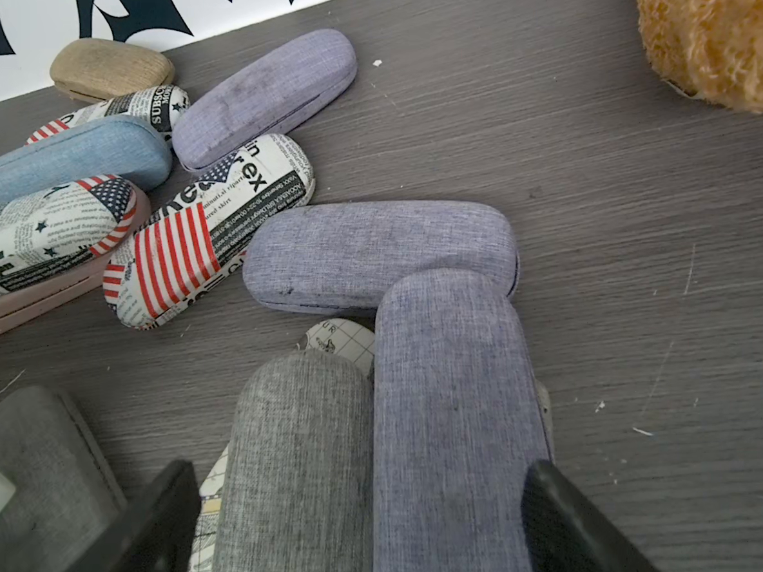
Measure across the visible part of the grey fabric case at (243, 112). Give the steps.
True size ≈ 15.4 cm
Endpoints: (176, 153), (352, 48)
Size in the image = sqrt((352 - 176)^2 + (153 - 48)^2) = 205 px
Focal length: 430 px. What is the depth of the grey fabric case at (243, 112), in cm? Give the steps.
Depth = focal length * true size / size in the image = 430 * 15.4 / 205 = 32.3 cm
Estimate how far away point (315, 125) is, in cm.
34.9
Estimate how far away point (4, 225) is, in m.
0.278
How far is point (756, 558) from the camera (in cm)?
16.3
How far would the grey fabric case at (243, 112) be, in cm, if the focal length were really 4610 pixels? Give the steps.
Depth = focal length * true size / size in the image = 4610 * 15.4 / 205 = 346.3 cm
